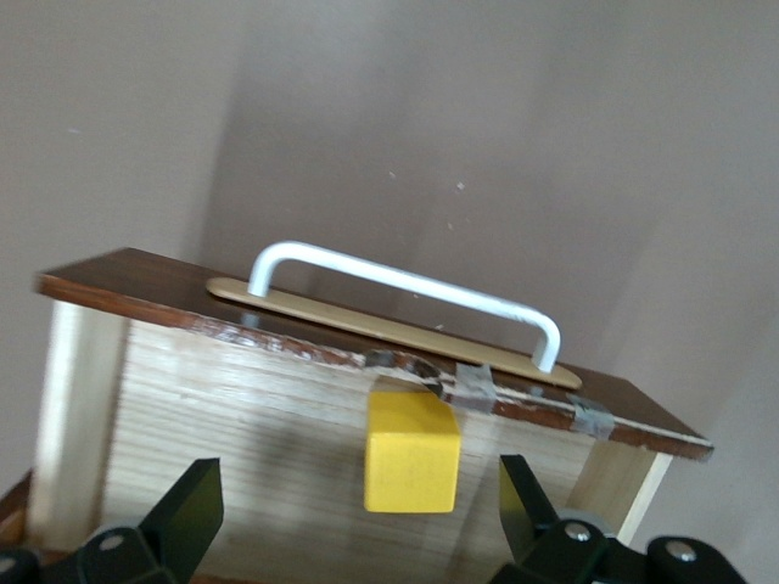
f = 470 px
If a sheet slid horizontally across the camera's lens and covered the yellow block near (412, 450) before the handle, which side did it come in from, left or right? right
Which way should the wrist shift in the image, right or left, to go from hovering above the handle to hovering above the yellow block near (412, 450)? right
